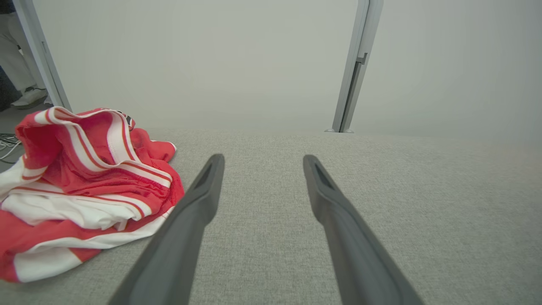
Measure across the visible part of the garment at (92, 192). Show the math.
Actual span ≈ 15.2 cm
Endpoints: (92, 110), (92, 257)
Apparent span = 257 − 110 = 147 px
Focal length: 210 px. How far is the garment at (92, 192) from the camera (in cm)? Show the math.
Depth = focal length × actual span ÷ apparent span = 210 × 15.2 ÷ 147 = 21.7 cm
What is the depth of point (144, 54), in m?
0.652
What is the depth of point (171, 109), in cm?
74.6
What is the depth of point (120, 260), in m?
0.190
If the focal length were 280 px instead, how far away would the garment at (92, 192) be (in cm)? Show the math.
Depth = focal length × actual span ÷ apparent span = 280 × 15.2 ÷ 147 = 29.0 cm
